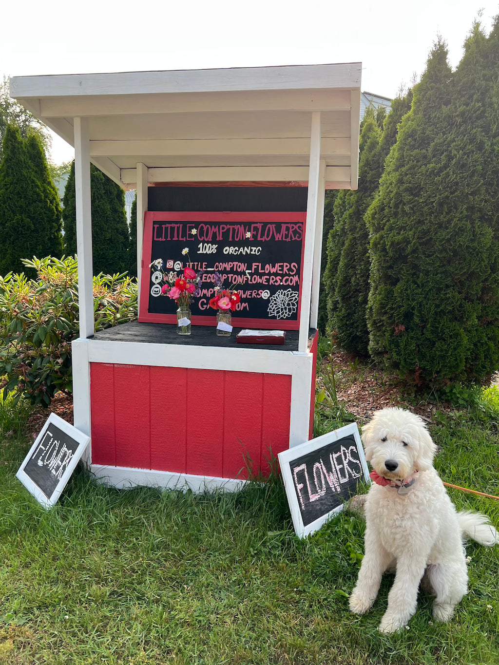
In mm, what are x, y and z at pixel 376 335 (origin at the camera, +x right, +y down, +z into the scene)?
(1284, 35, 4391)

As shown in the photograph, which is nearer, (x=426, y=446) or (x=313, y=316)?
(x=426, y=446)

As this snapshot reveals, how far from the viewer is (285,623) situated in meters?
1.88

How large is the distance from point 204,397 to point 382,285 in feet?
7.68

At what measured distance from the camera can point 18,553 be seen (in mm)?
2293

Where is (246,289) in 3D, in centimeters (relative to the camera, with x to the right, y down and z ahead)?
(-3, -36, 363)

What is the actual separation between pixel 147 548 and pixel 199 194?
2.83 metres

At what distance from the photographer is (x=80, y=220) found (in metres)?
2.78

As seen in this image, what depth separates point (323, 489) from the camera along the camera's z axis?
2.54m

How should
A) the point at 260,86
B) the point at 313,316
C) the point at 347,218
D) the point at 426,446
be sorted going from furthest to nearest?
the point at 347,218
the point at 313,316
the point at 260,86
the point at 426,446

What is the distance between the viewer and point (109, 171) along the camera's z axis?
385 centimetres

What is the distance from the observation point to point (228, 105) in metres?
2.44

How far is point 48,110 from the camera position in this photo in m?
2.68

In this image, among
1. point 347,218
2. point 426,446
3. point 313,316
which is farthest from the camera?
point 347,218

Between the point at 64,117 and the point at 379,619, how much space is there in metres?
3.25

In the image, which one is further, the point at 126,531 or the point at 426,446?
the point at 126,531

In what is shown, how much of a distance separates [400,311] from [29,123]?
2544 cm

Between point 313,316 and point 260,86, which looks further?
point 313,316

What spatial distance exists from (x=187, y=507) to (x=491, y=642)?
161 centimetres

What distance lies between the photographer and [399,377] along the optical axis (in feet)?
14.0

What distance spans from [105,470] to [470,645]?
2209 millimetres

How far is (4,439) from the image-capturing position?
369 cm

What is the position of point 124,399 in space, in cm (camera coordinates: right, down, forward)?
(-81, 44, 283)
